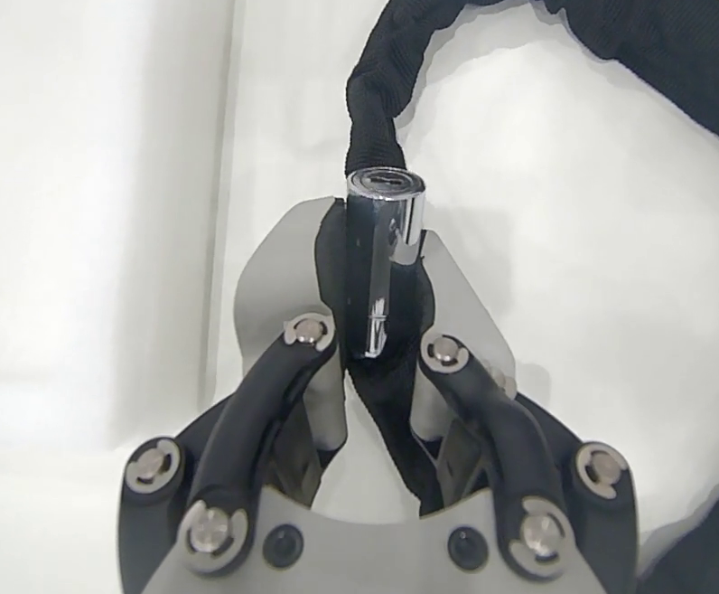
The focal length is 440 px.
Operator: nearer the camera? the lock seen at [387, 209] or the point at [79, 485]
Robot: The lock seen at [387, 209].
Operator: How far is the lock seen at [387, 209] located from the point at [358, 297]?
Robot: Approximately 22 mm.
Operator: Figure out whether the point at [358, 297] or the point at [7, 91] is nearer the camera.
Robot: The point at [358, 297].
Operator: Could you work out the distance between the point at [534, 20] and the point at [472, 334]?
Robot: Approximately 124 mm.
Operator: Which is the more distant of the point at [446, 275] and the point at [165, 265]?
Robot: The point at [165, 265].
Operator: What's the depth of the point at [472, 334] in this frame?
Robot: Approximately 90 mm.
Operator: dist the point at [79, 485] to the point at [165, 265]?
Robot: Approximately 91 mm.
